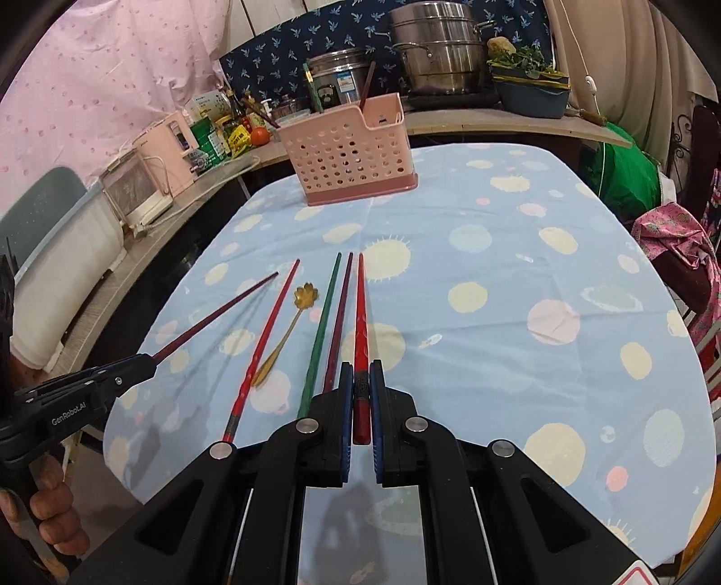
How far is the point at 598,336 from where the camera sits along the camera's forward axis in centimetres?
16.3

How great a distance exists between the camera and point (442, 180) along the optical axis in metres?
0.39

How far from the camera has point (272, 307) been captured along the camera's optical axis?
0.29 metres

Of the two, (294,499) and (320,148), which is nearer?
(294,499)

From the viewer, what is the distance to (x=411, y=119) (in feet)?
2.03

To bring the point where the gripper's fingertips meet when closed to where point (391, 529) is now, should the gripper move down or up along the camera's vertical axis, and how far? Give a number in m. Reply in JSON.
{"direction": "down", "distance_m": 0.101}

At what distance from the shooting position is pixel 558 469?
0.389ft

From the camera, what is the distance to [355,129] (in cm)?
33.0

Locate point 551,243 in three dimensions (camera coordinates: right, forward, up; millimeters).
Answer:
(199, 241, 62)

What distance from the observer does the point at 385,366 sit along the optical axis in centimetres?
21.0

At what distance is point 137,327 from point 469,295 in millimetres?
813

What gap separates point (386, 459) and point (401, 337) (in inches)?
6.42

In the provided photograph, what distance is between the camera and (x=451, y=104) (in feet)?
2.07

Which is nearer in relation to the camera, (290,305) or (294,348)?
(294,348)

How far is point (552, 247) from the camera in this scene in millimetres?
237

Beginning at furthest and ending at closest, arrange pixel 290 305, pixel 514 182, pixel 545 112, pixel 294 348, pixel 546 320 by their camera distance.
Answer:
pixel 545 112, pixel 514 182, pixel 290 305, pixel 294 348, pixel 546 320

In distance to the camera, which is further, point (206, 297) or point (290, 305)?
point (206, 297)

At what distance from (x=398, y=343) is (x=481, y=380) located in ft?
0.24

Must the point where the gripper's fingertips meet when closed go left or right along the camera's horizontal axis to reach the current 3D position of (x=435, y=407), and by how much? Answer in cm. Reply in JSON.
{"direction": "right", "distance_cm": 4.9}

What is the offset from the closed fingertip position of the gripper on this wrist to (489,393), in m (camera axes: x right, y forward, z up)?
(0.086, 0.041, -0.026)

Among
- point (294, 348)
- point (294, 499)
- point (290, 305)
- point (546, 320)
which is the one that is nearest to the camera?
point (294, 499)

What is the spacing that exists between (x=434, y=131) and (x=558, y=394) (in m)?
0.60

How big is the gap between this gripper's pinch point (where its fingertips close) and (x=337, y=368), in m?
0.10

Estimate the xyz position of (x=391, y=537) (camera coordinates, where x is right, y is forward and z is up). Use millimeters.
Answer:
(18, 123, -142)

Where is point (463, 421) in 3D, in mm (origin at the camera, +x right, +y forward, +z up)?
(66, 163, -78)

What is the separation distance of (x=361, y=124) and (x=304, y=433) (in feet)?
1.23

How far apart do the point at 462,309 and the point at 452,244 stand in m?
0.09
